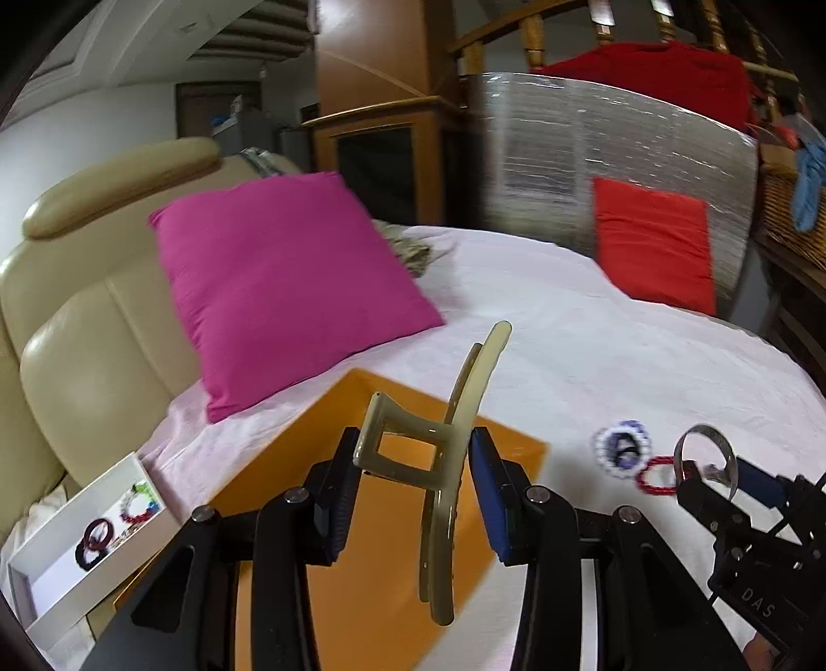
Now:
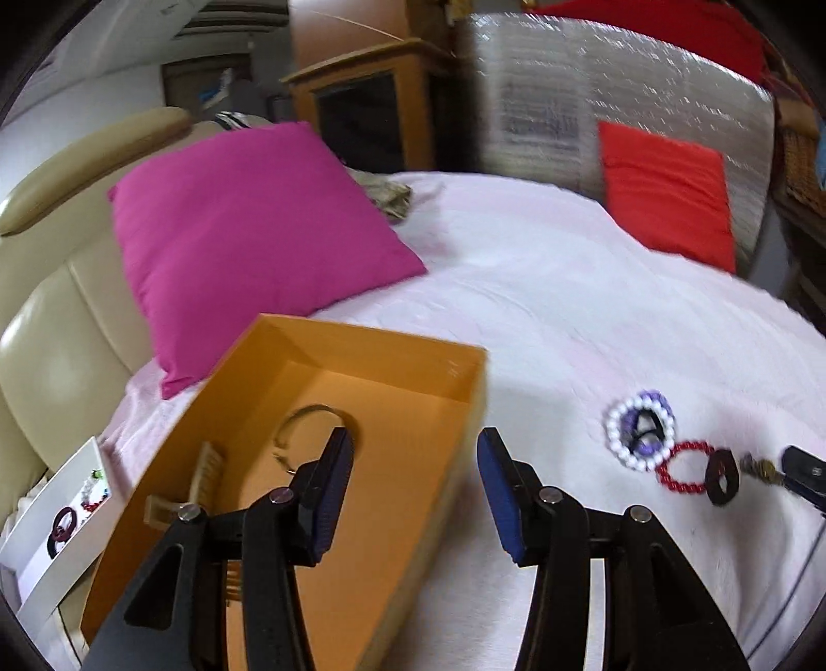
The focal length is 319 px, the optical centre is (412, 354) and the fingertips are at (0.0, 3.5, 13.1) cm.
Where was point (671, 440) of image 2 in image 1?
[646, 456]
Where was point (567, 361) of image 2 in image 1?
[563, 398]
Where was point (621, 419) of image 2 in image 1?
[606, 441]
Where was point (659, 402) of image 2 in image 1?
[637, 428]
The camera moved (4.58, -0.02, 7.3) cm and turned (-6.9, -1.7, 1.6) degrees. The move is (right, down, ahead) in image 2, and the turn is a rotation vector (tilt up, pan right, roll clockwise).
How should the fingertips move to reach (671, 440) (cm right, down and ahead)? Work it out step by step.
Same point in image 1: (646, 456)
Lens distortion: too large to triangulate
Estimated depth ≈ 19.0 cm
Right of the camera ≈ 21.3 cm
Down from the camera ≈ 7.1 cm
Offset = (right, down, depth) - fingertips = (21.3, 7.1, 19.0) - (0.0, 3.5, 13.1) = (21.3, 3.6, 5.9) cm
Between the fingers? no
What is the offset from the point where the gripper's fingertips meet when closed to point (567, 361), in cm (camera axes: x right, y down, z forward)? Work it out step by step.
Same point in image 1: (563, 398)
Lens distortion: small
Corrected for the turn = (563, 398) rotated by (6.9, 1.7, -1.6) degrees = (574, 355)
Shift in x = 574 - 567 = 7 px, too small to triangulate
Estimated depth ≈ 27.1 cm
Right of the camera ≈ 14.4 cm
Down from the camera ≈ 0.6 cm
Offset = (right, down, depth) - fingertips = (14.4, 0.6, 27.1) - (0.0, 3.5, 13.1) = (14.4, -2.9, 14.0) cm
Between the fingers? no
